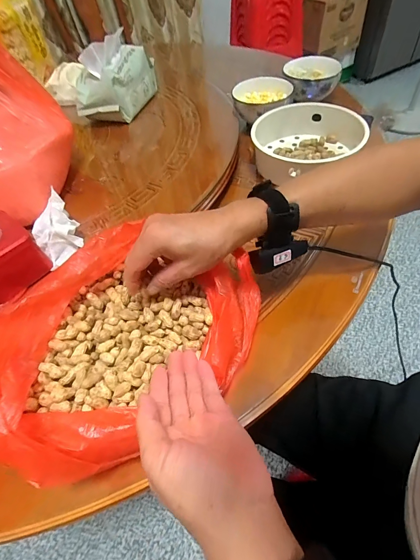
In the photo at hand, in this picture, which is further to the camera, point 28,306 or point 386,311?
point 386,311

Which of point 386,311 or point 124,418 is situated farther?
point 386,311

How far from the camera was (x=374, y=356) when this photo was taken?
1.109 m

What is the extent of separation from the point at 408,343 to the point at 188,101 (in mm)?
1142

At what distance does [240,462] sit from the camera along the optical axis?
0.223 m

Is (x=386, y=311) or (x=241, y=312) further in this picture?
(x=386, y=311)

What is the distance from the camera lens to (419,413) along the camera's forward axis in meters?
0.444

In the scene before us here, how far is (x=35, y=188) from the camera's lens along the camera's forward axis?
0.506m

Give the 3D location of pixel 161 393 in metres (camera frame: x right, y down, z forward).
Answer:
(-0.049, 0.119, 0.304)

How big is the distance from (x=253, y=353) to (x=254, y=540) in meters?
0.335

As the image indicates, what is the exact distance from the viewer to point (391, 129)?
2.119m

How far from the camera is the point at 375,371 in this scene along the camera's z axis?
42.31 inches

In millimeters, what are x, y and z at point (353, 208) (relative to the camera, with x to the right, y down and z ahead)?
(163, -79, 336)

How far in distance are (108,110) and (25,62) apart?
248 millimetres

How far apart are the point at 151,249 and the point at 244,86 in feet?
1.984

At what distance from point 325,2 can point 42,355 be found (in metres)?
2.756

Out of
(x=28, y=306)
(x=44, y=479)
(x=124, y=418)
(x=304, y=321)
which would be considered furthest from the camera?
(x=304, y=321)

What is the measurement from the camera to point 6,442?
9.11 inches

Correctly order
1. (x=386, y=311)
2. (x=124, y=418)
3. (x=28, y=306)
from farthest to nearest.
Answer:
(x=386, y=311) > (x=28, y=306) > (x=124, y=418)

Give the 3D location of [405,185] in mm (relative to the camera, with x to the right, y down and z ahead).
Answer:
(212, -100, 318)

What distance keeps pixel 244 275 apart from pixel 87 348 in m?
0.212

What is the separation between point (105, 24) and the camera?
72.65 inches

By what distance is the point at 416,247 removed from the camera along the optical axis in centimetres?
140.8
